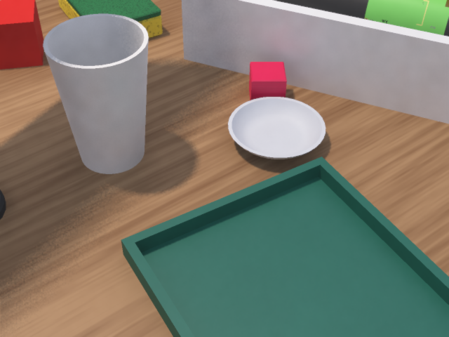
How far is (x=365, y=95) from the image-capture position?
0.566 metres

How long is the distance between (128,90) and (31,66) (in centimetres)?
20.7

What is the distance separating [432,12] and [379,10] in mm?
48

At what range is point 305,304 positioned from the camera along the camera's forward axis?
0.407 metres

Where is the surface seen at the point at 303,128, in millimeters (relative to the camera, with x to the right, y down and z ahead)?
(67, -34, 537)

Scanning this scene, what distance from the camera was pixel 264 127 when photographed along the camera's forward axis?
538mm

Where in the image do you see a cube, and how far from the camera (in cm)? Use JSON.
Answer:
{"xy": [267, 79], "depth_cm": 54.5}

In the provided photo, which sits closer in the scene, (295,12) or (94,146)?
(94,146)

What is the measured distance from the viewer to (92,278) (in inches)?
16.73

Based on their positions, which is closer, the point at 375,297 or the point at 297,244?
the point at 375,297

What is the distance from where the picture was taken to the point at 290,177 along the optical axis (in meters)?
0.477

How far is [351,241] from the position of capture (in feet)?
1.466

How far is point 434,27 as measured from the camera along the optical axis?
0.590 m

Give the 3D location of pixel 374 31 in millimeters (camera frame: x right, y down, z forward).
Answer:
(124, -113, 524)

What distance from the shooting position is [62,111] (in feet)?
1.836

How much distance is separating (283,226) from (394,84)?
0.179 meters

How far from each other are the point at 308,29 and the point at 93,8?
0.227 meters

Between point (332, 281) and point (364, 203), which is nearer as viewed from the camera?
point (332, 281)

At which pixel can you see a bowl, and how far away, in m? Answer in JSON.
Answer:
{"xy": [276, 127], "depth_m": 0.539}
